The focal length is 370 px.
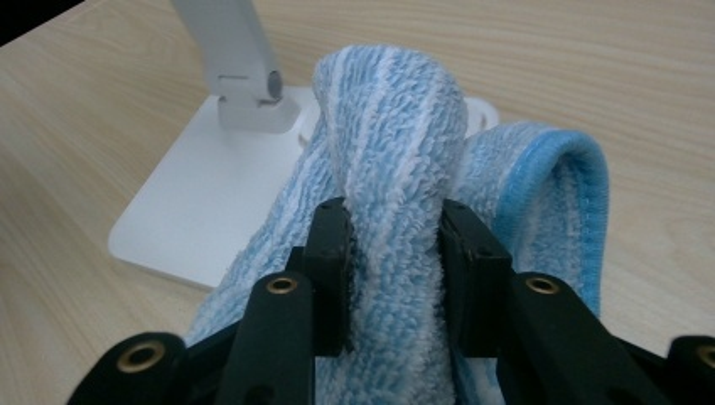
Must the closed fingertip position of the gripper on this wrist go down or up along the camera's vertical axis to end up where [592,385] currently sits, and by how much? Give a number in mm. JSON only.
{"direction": "down", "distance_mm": 16}

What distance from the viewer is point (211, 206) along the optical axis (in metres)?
0.198

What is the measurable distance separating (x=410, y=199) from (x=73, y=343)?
0.174 m

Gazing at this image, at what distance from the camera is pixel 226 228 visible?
187mm

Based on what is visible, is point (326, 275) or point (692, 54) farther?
point (692, 54)

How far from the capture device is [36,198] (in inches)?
9.11

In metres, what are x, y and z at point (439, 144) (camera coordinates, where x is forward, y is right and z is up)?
(0.094, 0.021, 0.015)

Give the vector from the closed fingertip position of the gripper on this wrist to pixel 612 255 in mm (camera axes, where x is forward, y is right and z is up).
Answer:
(33, 93, -15)

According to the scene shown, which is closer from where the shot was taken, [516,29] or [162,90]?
[516,29]

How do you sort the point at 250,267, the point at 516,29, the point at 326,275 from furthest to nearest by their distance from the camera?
the point at 516,29, the point at 250,267, the point at 326,275

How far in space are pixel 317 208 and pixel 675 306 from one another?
0.135 m

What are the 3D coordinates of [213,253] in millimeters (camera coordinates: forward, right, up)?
(179, -70, -25)

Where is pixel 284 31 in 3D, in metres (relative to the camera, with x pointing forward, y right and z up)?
(0.300, -0.060, 0.140)

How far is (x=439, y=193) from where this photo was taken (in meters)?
0.092

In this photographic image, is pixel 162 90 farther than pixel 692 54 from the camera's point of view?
Yes

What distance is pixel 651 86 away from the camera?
7.64 inches

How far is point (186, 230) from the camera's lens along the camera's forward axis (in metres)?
0.191

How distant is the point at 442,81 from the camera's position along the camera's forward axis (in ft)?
0.341

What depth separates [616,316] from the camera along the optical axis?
133 mm

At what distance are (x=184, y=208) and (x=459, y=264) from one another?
6.74 inches

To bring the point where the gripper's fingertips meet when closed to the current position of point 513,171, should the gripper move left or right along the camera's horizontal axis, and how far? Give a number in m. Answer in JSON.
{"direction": "right", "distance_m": 0.033}

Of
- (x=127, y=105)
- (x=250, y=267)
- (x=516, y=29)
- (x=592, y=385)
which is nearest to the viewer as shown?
(x=592, y=385)

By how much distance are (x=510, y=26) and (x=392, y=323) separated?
0.244 meters

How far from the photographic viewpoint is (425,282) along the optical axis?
0.083m

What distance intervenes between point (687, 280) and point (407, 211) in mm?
123

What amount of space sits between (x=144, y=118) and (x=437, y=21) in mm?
225

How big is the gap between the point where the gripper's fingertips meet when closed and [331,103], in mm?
41
